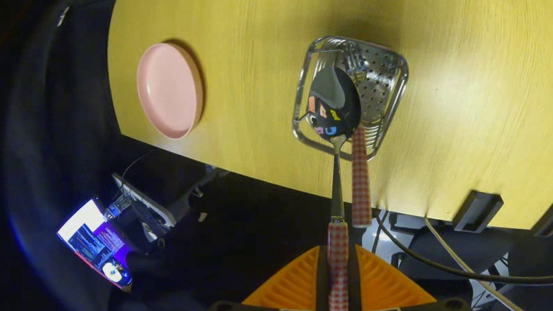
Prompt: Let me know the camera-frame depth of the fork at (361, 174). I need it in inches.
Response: About 5.1 inches

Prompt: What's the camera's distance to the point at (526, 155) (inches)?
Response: About 6.1 inches

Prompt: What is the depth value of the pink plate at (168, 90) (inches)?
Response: About 16.3 inches

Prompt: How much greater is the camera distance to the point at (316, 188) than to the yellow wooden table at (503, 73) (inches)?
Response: About 9.0 inches

